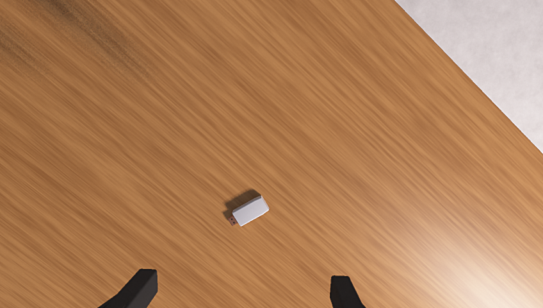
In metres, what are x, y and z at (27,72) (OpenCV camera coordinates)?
(-0.200, -0.066, 0.186)

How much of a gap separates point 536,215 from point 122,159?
0.361 meters

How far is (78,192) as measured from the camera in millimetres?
201

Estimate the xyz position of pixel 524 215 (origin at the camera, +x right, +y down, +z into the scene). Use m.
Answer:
(0.220, 0.054, 0.197)

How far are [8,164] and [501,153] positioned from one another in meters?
0.421

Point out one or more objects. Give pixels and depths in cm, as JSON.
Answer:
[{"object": "plug", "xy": [248, 211], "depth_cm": 19.4}]

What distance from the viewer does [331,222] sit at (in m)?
0.201

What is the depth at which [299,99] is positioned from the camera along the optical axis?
0.186 metres

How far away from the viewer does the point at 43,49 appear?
0.602 feet

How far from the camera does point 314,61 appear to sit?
0.596 feet

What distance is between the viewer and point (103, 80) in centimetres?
18.6

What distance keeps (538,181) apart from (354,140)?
161mm

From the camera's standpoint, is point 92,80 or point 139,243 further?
point 139,243

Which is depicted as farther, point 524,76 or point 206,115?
point 524,76

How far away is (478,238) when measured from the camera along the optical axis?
0.659 feet

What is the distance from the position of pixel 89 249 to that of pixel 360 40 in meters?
0.297

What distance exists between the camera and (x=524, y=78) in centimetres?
107.7

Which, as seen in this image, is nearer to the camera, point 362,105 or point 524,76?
point 362,105
